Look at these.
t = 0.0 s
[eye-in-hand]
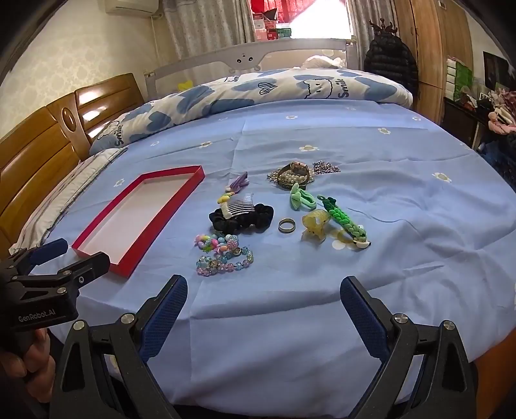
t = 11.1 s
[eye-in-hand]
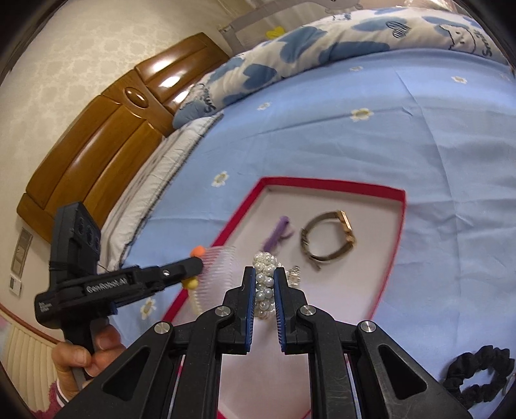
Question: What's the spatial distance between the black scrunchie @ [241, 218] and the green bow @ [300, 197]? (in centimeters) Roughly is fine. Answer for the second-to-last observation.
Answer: I get 9 cm.

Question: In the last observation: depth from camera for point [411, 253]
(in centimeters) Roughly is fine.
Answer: I'd estimate 15 cm.

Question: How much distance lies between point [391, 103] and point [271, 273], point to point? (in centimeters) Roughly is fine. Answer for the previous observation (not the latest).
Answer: Best guess: 119 cm.

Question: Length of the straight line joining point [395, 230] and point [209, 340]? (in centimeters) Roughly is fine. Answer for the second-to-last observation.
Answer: They're about 24 cm apart.

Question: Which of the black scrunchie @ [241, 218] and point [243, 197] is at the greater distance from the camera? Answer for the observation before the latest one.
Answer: Probably point [243, 197].

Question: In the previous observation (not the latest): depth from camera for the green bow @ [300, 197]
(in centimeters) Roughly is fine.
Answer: Somewhere near 29 cm.

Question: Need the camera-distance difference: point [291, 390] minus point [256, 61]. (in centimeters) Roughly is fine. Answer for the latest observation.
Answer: Depth difference is -48 cm.

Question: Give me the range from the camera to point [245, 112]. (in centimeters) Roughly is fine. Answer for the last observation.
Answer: Around 61 cm.

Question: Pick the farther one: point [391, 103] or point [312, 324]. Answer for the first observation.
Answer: My answer is point [391, 103].

